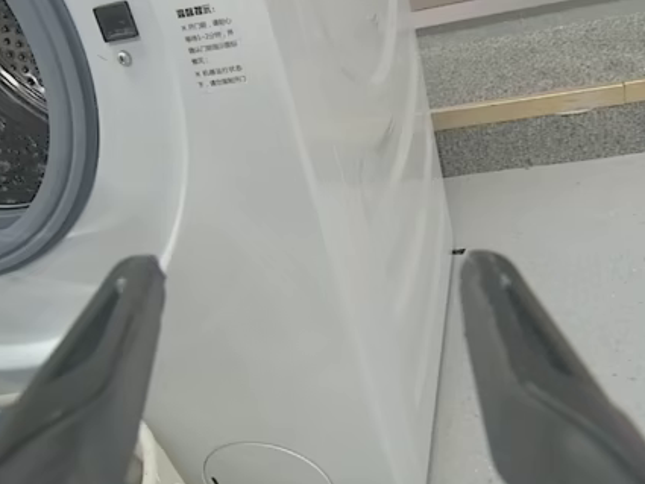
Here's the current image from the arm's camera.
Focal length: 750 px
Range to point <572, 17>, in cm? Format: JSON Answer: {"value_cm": 126.0}
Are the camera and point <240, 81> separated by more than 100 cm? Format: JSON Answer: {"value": false}
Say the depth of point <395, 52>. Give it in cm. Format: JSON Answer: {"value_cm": 71.8}
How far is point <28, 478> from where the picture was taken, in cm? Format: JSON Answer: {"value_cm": 7.6}
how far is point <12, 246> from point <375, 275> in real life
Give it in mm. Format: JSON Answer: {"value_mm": 280}
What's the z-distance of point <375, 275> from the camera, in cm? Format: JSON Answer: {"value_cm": 57.5}
